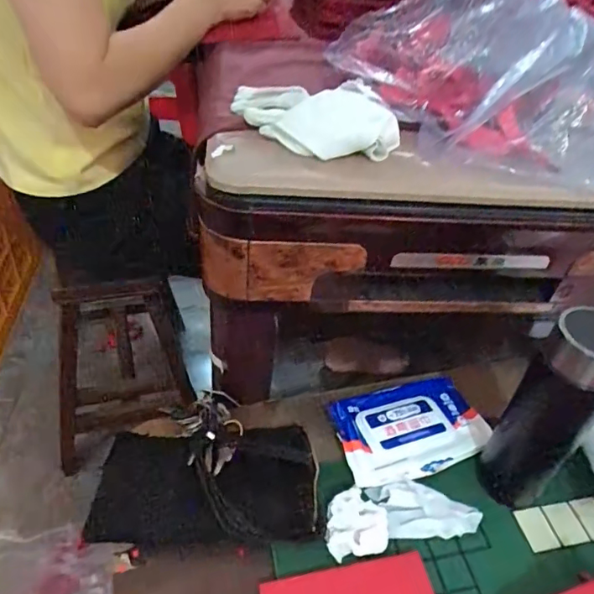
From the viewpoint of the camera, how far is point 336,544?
440 mm

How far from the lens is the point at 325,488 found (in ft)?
1.584

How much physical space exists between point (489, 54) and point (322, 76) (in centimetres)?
20.9

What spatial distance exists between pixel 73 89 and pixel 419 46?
548mm

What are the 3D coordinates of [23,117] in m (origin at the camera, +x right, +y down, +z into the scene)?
(-0.350, -0.231, 0.658)

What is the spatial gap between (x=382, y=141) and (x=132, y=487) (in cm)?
37.4

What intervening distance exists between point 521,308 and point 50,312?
3.432ft

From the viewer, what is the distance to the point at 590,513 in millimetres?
494

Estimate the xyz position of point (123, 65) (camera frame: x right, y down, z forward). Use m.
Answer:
(-0.222, -0.296, 0.656)

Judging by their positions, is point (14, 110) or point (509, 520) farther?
point (14, 110)

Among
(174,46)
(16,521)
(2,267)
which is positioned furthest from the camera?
(2,267)

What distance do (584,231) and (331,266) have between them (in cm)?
22.3

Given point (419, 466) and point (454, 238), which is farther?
point (419, 466)

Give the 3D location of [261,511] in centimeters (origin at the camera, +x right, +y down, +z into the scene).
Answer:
(-3.2, 19.0, 45.4)

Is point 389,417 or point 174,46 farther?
point 174,46

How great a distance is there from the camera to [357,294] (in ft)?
1.556

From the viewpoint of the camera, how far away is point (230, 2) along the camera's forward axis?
627 millimetres

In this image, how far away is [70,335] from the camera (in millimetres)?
1176

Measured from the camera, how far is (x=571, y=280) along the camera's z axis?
1.582 feet

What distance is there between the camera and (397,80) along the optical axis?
1.550 feet

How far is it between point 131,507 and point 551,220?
1.465 feet

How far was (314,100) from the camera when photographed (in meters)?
0.446

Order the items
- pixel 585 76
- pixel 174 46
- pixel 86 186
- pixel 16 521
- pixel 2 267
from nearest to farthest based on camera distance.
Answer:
pixel 585 76
pixel 174 46
pixel 86 186
pixel 16 521
pixel 2 267
